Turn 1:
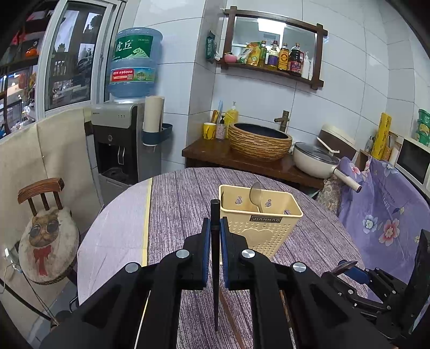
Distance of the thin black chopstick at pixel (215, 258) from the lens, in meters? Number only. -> 0.121
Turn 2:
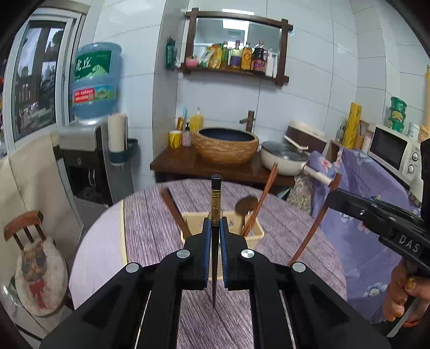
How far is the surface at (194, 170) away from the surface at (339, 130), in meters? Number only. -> 1.216
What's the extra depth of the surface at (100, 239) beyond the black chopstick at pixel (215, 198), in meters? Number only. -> 0.252
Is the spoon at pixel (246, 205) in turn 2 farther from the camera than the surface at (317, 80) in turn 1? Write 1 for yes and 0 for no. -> 0
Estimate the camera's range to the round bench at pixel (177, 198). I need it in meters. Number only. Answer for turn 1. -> 0.484
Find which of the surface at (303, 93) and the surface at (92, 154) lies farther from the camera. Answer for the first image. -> surface at (303, 93)
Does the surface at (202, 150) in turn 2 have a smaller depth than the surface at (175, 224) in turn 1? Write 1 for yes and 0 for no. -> 0
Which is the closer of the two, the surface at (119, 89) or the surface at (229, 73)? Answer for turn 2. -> surface at (119, 89)
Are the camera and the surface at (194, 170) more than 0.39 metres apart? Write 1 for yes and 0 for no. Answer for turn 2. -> 1
